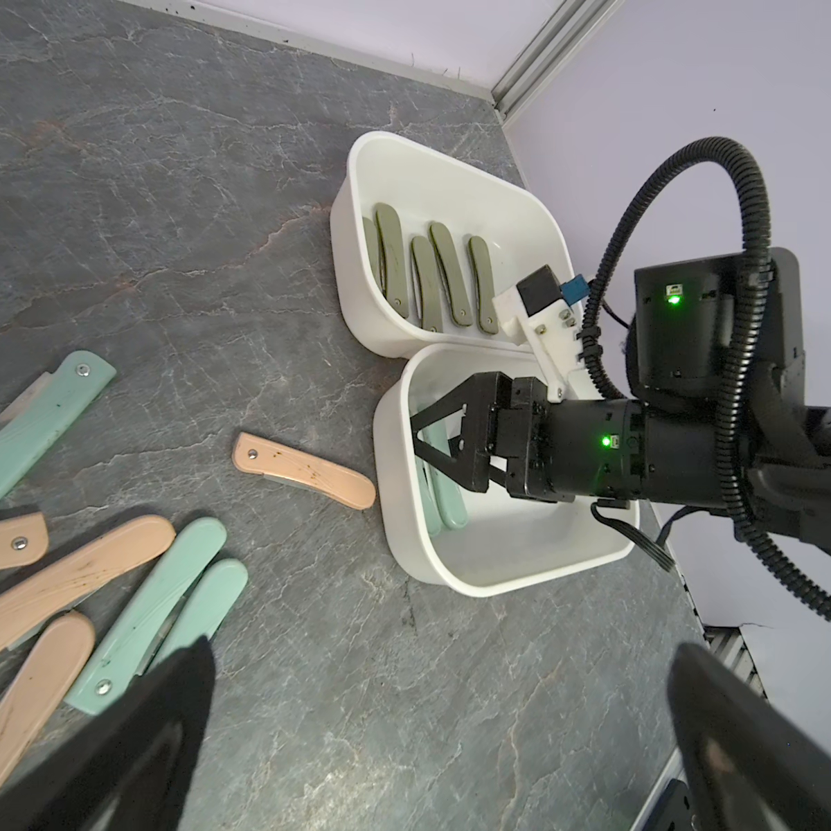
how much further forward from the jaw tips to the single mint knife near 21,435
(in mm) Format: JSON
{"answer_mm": 137}
